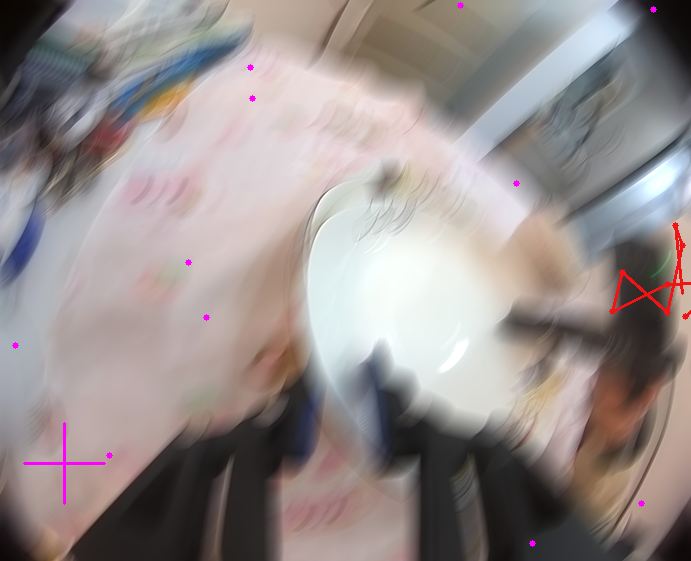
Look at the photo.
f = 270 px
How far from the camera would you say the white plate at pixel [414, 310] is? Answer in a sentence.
Measured from the camera, the white plate at pixel [414, 310] is 6.6 inches away.
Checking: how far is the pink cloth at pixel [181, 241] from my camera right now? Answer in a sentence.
The distance between the lens and the pink cloth at pixel [181, 241] is 5.7 inches.
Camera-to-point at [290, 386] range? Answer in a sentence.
The depth at the point at [290, 386] is 3.6 inches.
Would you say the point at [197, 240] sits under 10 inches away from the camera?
Yes
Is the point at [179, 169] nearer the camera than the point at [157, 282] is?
No
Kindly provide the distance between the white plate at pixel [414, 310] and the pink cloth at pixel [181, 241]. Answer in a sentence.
The straight-line distance between the white plate at pixel [414, 310] and the pink cloth at pixel [181, 241] is 6.2 inches.
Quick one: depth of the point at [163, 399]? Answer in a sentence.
The camera sees the point at [163, 399] at a depth of 4.4 inches.
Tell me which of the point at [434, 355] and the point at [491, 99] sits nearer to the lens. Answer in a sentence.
Of the point at [491, 99] and the point at [434, 355], the one nearer the lens is the point at [434, 355].
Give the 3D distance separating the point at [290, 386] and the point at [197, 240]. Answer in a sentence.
Measured in 3D, the distance from the point at [290, 386] to the point at [197, 240] is 4.6 inches.
